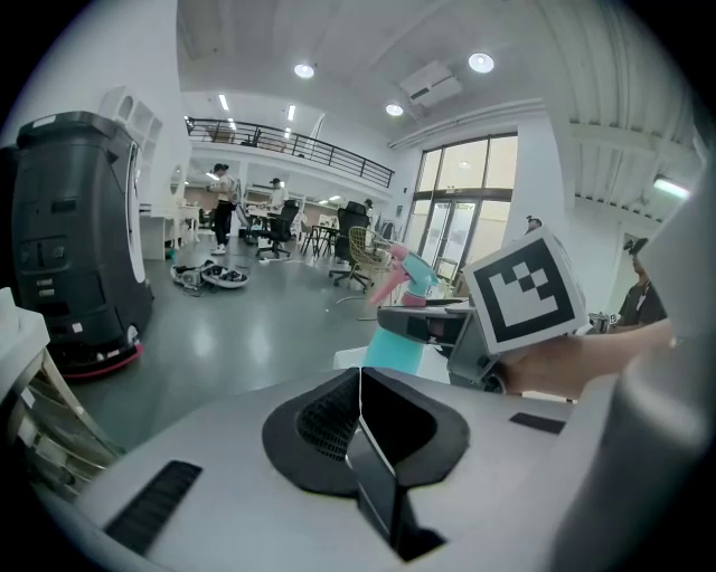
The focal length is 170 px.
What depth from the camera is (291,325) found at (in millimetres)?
1140

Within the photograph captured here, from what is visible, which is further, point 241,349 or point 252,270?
point 252,270

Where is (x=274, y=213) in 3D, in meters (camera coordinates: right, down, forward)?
(-1.702, -1.456, 3.087)

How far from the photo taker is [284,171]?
14.427ft

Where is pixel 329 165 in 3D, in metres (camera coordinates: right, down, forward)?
(-0.934, -3.884, 4.774)

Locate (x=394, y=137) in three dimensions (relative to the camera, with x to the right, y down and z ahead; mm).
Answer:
(1333, -5468, 5007)

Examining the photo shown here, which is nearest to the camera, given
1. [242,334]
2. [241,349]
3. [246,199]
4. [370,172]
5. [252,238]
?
[241,349]

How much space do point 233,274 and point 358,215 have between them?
5.661 feet

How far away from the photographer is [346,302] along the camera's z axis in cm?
173.6

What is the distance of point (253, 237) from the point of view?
367.6 cm

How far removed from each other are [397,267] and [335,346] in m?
0.97

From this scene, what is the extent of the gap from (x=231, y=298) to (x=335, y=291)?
3.554ft

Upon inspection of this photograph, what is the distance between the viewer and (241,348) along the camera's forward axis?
80.3 centimetres

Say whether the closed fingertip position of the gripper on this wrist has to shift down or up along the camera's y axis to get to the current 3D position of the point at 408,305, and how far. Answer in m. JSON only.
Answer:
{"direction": "up", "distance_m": 0.028}

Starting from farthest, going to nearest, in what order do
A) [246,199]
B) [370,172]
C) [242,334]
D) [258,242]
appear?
[370,172] > [246,199] > [258,242] > [242,334]

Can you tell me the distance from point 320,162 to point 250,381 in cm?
595.5

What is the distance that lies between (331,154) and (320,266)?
429.8 centimetres

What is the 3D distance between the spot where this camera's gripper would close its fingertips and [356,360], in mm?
167

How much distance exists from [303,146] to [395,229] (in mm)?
4148

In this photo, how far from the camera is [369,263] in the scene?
5.627 feet

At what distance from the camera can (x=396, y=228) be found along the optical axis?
19.154 feet

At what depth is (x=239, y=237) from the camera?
4.09 m

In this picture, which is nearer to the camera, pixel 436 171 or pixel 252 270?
pixel 252 270

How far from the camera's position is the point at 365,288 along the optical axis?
220.8 centimetres

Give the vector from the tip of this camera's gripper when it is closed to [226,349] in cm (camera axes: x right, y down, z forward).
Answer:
(-72.7, 29.7, 64.3)

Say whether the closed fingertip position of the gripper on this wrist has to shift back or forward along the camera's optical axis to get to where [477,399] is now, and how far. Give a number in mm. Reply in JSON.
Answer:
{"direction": "back", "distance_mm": 59}

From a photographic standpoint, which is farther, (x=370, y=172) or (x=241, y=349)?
(x=370, y=172)
